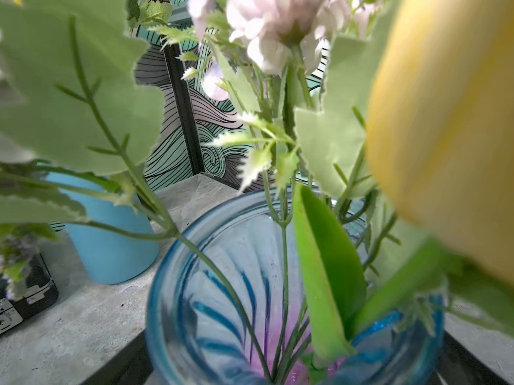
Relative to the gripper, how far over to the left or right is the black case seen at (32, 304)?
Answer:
I'd say 34.2 centimetres left.
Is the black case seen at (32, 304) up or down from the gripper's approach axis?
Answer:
It's down.
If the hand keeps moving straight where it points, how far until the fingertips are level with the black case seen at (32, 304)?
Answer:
It's 13.1 centimetres.
